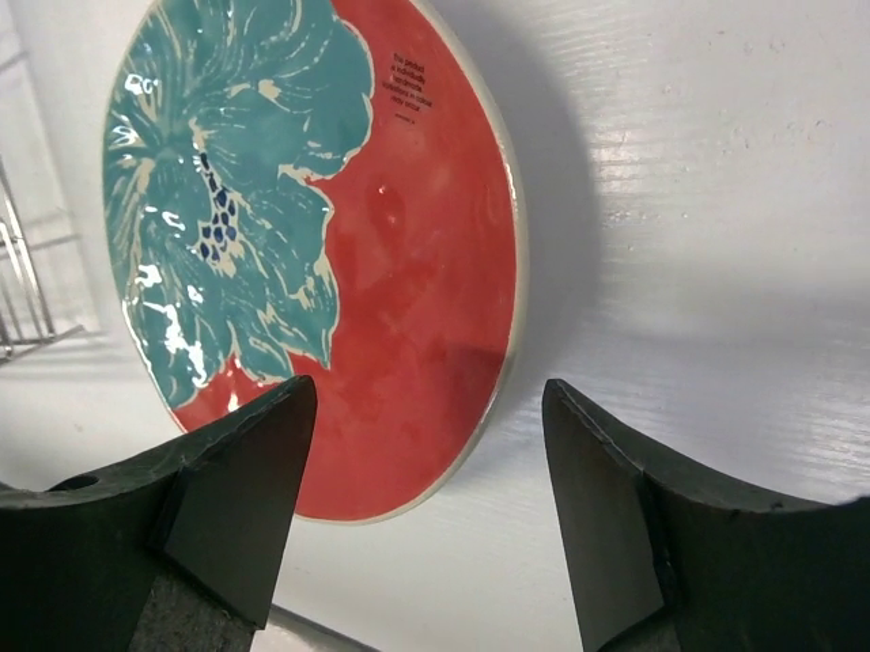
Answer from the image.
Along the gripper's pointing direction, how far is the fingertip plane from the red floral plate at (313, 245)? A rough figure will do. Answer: approximately 3 inches
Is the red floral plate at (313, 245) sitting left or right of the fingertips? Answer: left
